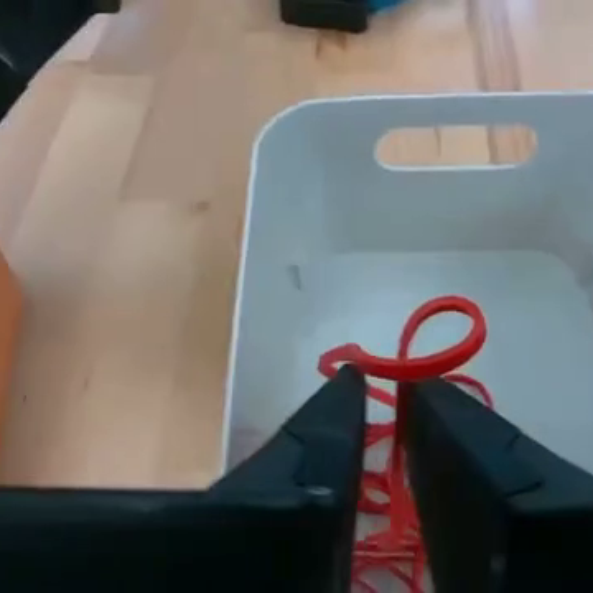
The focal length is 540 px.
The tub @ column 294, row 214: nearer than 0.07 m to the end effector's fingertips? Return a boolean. False
